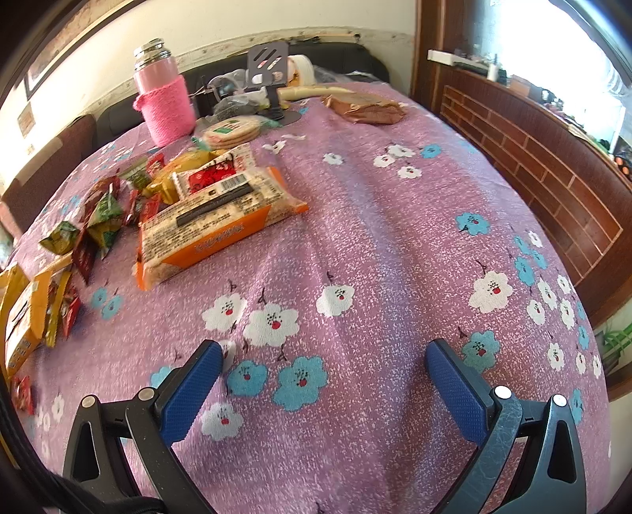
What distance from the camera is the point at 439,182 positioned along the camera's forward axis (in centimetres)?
16.6

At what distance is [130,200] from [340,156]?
20.2cm

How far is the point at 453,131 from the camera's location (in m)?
0.234

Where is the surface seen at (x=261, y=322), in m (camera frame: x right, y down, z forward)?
(-0.030, 0.025, 0.118)

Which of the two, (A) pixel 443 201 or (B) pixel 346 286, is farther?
(A) pixel 443 201

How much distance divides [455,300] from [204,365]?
12.3cm

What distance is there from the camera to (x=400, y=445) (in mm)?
77

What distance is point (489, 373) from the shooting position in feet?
0.287

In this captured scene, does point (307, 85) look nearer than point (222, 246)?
No

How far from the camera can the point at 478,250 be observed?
0.412 ft

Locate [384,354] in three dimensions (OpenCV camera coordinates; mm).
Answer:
(27, 36, 101)

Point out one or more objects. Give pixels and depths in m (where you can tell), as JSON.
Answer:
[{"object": "orange cracker pack", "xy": [215, 222], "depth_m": 0.140}, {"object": "pink-sleeved flask", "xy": [164, 101], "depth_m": 0.230}, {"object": "phone stand", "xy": [271, 79], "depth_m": 0.244}, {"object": "brown bag", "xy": [365, 107], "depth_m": 0.238}, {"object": "brick-pattern wall", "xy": [553, 166]}]

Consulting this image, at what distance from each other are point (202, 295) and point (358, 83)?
21.00 inches

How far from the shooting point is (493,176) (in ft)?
0.589

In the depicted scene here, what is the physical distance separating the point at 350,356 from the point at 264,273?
0.067 m

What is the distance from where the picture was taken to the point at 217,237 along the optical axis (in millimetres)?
140

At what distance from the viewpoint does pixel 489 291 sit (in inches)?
4.32
